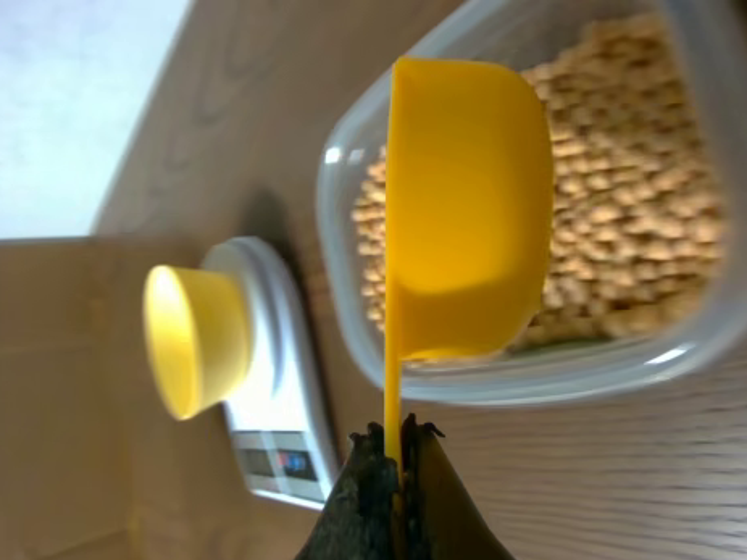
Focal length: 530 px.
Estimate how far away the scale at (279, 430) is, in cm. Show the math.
Physical size ≈ 21.8 cm
Opposite edges: (235, 238), (296, 504)
Size in the image = √((296 - 235)² + (504 - 238)²) = 273 px
Depth = focal length · physical size / size in the image = 530 · 21.8 / 273 = 42.3 cm
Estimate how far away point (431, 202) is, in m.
0.093
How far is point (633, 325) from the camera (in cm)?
14.6
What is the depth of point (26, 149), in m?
0.717
